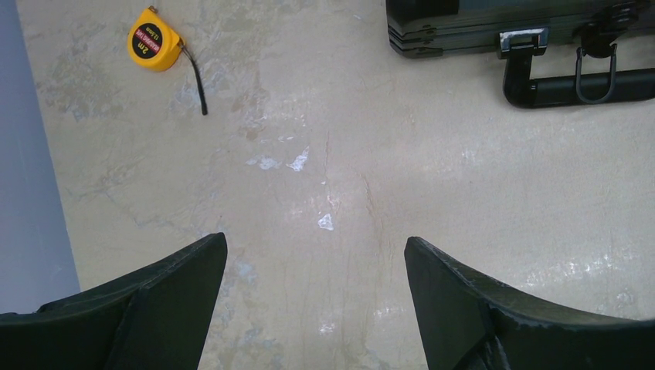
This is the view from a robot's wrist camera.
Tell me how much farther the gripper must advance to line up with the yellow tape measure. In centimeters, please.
28.3
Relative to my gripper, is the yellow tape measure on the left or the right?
left
